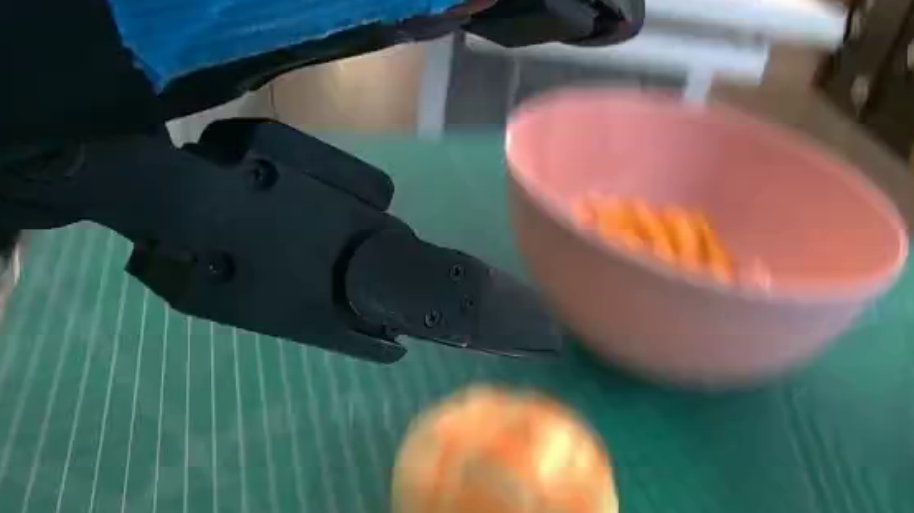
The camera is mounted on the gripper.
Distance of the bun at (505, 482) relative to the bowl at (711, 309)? Around 4.0 inches.
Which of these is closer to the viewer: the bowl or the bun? The bun.
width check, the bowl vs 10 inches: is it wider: No.
